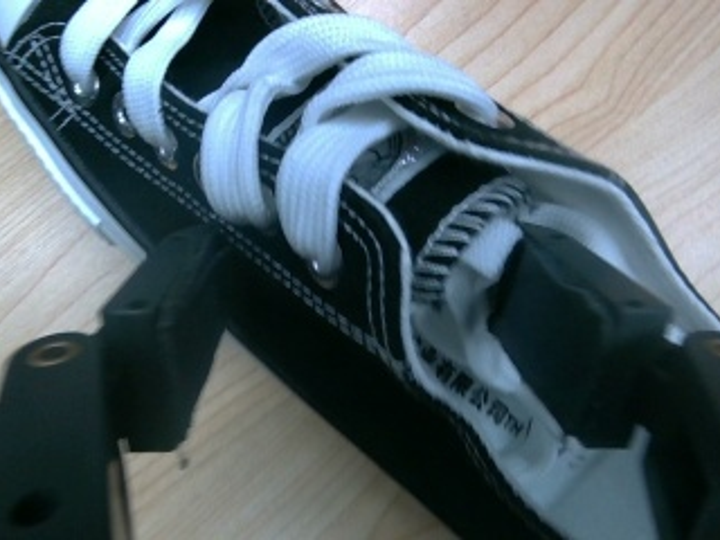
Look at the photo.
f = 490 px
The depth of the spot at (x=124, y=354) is 7.0 cm.
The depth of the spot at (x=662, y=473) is 7.1 cm.
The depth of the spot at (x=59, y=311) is 14.5 cm.
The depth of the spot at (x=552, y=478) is 11.9 cm.
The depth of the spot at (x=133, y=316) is 6.9 cm.
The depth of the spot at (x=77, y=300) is 14.6 cm.
